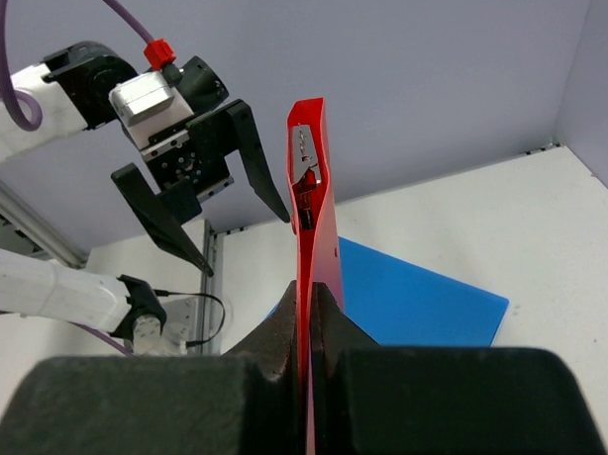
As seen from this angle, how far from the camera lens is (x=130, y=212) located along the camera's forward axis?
31.30 inches

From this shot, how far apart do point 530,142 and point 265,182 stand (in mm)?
640

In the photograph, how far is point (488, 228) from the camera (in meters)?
0.654

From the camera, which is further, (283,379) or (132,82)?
(132,82)

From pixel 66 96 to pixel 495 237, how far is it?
62.0cm

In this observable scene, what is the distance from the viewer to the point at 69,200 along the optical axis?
75.5 centimetres

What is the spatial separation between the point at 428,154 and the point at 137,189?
0.594 m

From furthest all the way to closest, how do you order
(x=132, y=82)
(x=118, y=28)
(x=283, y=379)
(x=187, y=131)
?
(x=118, y=28), (x=187, y=131), (x=132, y=82), (x=283, y=379)

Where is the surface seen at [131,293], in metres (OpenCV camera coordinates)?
(-0.237, 0.090, 0.535)

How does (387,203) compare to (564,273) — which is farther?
(387,203)

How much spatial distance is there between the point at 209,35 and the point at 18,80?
296 millimetres

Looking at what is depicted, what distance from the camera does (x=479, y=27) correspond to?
1.959ft

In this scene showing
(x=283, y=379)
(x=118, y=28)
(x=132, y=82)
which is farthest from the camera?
(x=118, y=28)

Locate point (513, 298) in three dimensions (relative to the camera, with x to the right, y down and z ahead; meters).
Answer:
(0.309, 0.104, 0.565)

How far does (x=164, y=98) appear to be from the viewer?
0.316 meters

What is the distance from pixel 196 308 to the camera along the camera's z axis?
26.79 inches

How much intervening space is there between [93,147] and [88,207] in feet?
0.483

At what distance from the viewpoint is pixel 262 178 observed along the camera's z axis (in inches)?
15.35

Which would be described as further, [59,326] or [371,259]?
[59,326]

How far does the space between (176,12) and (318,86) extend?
0.234 metres

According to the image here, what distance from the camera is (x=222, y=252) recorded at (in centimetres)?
77.7

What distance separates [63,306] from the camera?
0.456 metres

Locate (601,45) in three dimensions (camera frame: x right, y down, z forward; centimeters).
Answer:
(45.9, -28.0, 58.7)
